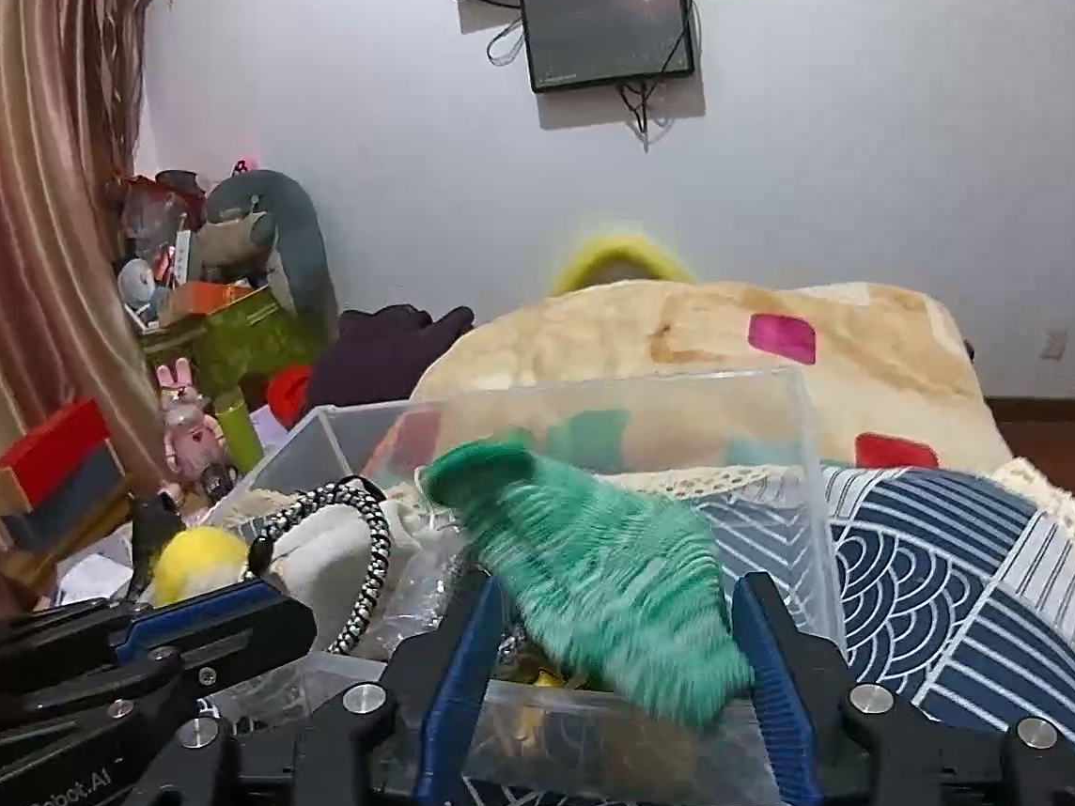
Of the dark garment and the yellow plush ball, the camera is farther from the dark garment.
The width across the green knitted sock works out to 5 centimeters.
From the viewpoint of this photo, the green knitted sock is 13 centimeters away.
